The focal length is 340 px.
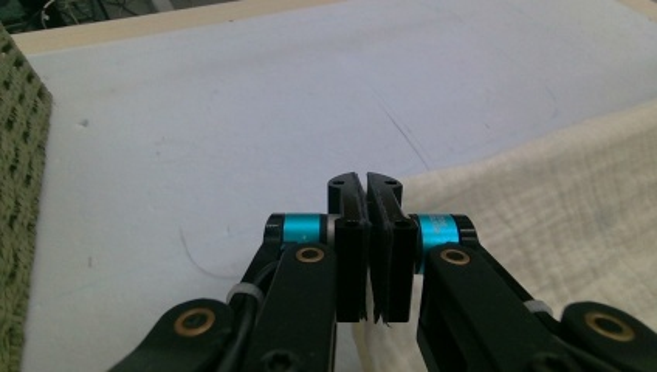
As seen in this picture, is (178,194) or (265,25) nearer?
(178,194)

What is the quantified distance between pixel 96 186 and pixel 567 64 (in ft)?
1.195

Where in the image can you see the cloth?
(558,202)

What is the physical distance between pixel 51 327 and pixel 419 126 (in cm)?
22.3

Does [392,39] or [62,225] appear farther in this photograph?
[392,39]

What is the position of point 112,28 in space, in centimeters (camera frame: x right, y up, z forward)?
(-18.1, 13.1, 27.9)

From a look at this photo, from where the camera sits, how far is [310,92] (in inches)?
9.55

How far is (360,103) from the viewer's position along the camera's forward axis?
23.9 centimetres

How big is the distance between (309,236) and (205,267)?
0.327 feet

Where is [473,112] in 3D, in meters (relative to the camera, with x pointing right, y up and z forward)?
(0.104, 0.053, 0.240)

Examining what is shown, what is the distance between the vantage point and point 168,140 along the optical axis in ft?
0.681

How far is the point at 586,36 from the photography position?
1.041 feet

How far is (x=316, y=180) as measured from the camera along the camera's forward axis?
0.643ft

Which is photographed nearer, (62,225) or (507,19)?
(62,225)

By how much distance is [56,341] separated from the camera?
138mm

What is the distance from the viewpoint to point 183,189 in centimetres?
18.7

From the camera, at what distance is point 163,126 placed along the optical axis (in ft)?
0.704

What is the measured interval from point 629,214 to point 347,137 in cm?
16.5
